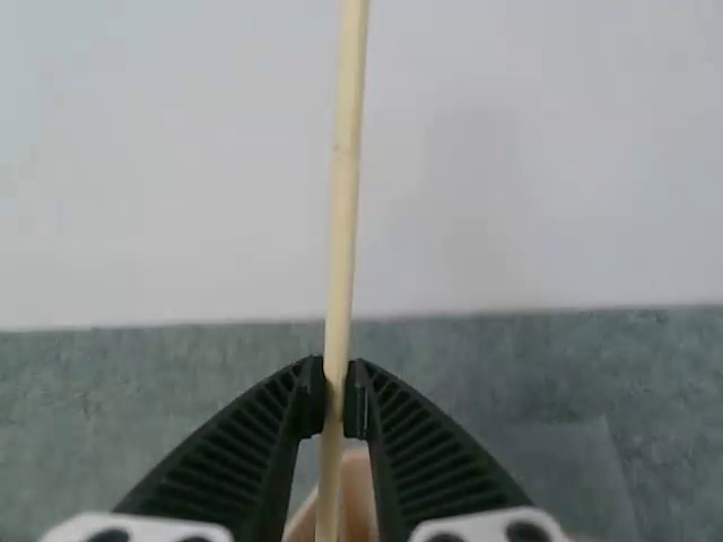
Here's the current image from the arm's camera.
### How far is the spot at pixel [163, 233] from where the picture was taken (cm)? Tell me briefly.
In this image, the depth of the spot at pixel [163, 233] is roughly 39.5 centimetres.

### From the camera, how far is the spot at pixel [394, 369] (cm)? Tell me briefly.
The depth of the spot at pixel [394, 369] is 43.6 centimetres.

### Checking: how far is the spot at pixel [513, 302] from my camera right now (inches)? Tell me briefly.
The range from the camera to the spot at pixel [513, 302] is 18.7 inches.

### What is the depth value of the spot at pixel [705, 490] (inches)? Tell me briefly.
Measured from the camera, the spot at pixel [705, 490] is 14.6 inches away.

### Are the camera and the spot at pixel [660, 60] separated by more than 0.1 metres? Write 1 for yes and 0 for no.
1

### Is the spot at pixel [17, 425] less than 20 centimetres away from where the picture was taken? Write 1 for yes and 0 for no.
0

